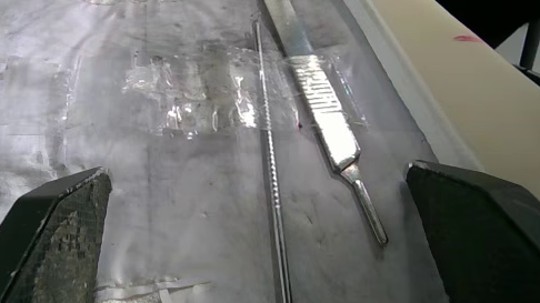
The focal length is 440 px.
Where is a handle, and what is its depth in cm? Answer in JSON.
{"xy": [352, 174], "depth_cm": 10.3}
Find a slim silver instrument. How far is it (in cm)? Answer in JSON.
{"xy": [342, 149], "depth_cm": 10.8}
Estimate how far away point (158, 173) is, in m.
0.10
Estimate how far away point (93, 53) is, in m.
0.13
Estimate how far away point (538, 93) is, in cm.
13.3
